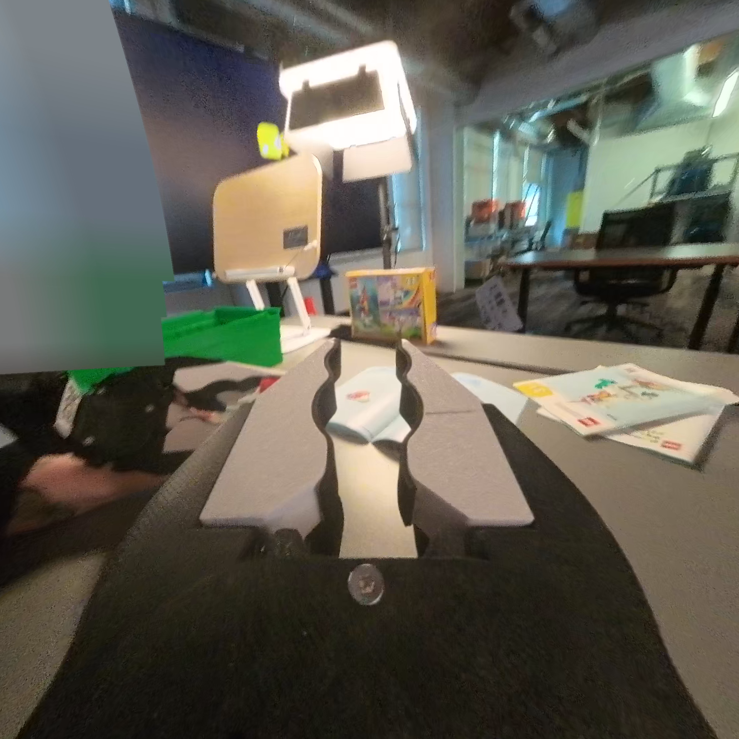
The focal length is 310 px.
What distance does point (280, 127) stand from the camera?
1661 millimetres

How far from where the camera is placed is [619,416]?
0.32m

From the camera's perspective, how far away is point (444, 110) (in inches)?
181.17

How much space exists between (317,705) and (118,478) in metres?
0.30

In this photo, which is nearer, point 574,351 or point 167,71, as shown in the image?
point 574,351

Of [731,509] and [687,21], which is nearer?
[731,509]

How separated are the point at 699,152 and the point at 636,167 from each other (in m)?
0.64

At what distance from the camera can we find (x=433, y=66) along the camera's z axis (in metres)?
3.48

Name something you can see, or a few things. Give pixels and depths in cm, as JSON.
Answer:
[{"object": "lit lamp panel", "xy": [348, 108], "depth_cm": 51.9}, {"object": "yellow lego box", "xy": [393, 304], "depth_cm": 62.5}, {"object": "wooden stand", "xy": [268, 224], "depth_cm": 67.9}]

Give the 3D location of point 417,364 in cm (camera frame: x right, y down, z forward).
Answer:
(1.8, -0.2, 11.4)

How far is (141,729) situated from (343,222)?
232.2cm

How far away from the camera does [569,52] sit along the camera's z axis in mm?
3615

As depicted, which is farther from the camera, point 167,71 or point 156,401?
point 167,71

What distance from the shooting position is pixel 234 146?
1.53 metres

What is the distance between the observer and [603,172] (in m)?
4.87

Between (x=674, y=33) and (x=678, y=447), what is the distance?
206.36 inches

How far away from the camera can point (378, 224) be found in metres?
2.33

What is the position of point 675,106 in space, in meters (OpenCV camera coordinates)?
(4.229, -3.628, 4.282)
